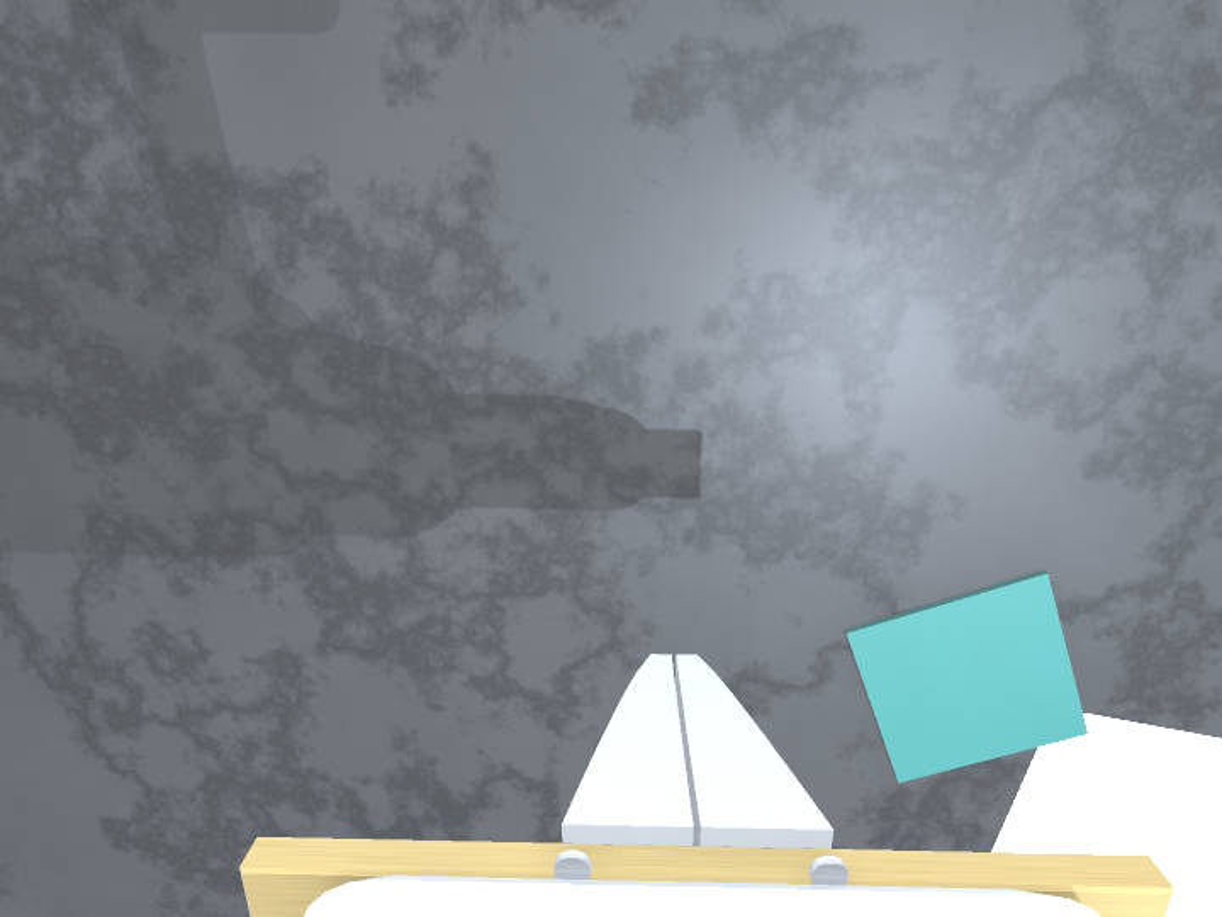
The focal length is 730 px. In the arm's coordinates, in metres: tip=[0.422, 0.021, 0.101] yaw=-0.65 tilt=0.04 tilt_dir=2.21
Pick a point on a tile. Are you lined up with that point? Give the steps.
Tile: at (969, 678)
Where the gripper would land: (669, 491)
Gap right in the picture ≈ 0.112 m
Gap up in the picture ≈ -0.070 m
Picture right, in the arm's axes = (cos(yaw), sin(yaw)) = (cos(-0.65), sin(-0.65)) = (0.796, -0.605)
Picture up, in the arm's axes = (-sin(yaw), cos(yaw)) = (0.605, 0.796)
Move = gap right × picture right + gap up × picture up = 0.112 × (0.796, -0.605) + (-0.070) × (0.605, 0.796) = (0.047, -0.123) m
Goal = tip + move = (0.422, 0.021) + (0.047, -0.123) = (0.469, -0.102) m
Length of the move = √(0.047² + (-0.123)²) = 0.132 m
Lined up (within 0.02 m)? 0.132 ≥ 0.02, so no
